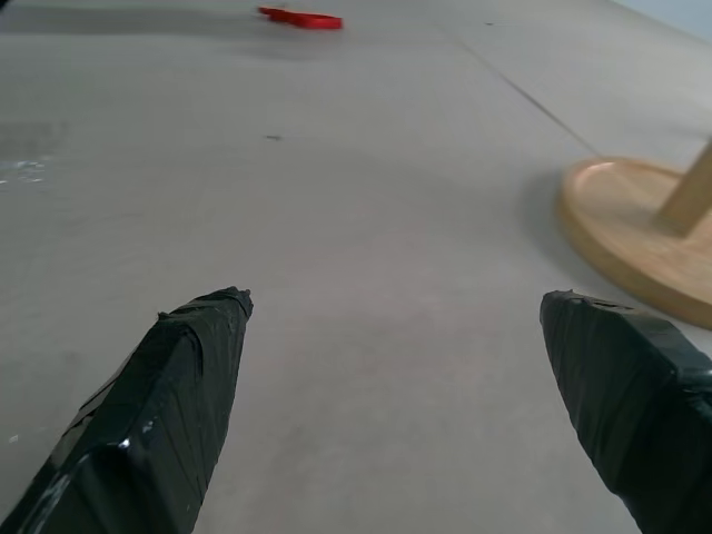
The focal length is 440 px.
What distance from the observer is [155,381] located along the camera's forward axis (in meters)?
0.061

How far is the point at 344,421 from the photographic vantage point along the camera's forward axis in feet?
0.442

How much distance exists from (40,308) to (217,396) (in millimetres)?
106

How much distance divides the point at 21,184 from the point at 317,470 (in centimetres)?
18.1

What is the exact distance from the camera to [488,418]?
141 mm

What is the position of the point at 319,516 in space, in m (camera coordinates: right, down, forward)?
(-0.008, 0.066, 0.114)

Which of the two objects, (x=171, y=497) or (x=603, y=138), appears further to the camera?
(x=603, y=138)

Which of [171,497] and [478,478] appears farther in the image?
[478,478]

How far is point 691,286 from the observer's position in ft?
0.614

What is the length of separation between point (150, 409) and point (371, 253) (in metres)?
0.142

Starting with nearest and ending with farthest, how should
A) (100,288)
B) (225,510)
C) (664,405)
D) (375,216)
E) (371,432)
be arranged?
(664,405) < (225,510) < (371,432) < (100,288) < (375,216)

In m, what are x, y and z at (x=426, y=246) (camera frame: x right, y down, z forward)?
(0.035, -0.009, 0.201)

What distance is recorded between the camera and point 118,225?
183 mm

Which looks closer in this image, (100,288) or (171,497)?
(171,497)

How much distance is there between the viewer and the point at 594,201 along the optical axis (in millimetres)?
229

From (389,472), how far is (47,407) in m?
0.100

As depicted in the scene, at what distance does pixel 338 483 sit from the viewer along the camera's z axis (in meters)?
0.121

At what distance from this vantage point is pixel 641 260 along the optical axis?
0.645ft

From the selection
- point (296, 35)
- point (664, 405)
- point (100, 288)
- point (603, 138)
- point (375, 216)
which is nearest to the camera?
point (664, 405)

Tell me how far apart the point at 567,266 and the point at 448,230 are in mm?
58

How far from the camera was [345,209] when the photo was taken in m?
0.213

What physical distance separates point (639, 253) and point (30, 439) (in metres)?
0.241

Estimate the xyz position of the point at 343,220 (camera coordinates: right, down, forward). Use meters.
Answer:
(-0.003, -0.022, 0.207)
